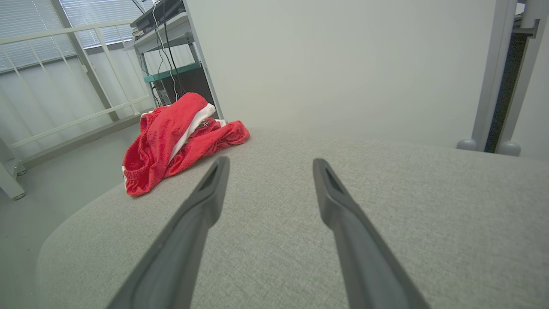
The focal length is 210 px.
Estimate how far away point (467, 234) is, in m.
0.171
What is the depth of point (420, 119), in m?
0.556
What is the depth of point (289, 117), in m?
0.827
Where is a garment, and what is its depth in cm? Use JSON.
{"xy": [164, 146], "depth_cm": 38.7}
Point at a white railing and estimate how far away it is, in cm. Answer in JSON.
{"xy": [94, 27], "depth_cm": 202.7}
